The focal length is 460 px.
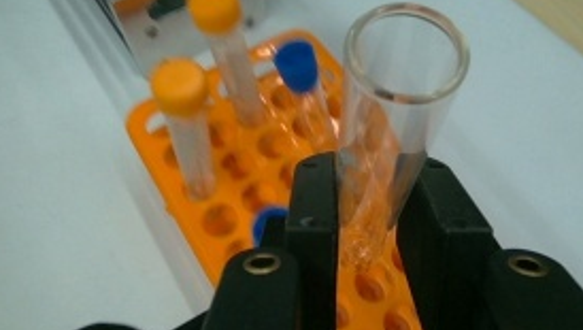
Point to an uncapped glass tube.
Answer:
(392, 113)

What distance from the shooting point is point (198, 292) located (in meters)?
0.266

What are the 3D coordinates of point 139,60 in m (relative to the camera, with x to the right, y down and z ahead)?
(-0.102, -0.070, 0.317)

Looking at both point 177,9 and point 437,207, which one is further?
point 177,9

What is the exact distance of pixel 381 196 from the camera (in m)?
0.080

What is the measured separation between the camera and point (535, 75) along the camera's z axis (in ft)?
1.074

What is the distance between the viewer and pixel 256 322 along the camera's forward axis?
57mm

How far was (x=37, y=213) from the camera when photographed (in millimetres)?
291

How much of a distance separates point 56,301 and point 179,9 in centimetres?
19.0

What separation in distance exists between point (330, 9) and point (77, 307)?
269mm

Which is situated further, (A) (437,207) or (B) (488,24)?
(B) (488,24)

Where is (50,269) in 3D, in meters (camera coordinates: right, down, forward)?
(-0.139, 0.060, 0.275)

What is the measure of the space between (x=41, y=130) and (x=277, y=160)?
176 millimetres

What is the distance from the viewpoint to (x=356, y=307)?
212 mm

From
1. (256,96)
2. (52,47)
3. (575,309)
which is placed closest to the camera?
(575,309)

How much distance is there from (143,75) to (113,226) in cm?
10.9

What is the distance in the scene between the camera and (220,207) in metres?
0.237

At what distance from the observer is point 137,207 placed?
0.290m
